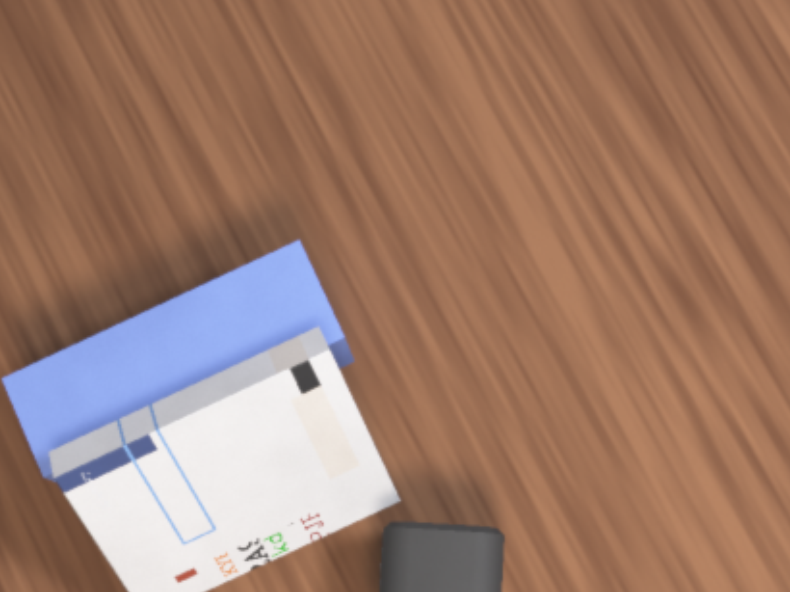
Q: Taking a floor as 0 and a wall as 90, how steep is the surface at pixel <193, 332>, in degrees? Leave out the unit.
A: 0
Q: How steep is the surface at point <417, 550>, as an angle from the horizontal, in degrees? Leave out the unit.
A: 1
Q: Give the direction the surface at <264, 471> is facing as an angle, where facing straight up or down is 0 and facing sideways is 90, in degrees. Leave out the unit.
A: 48
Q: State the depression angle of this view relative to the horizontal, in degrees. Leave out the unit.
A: 78
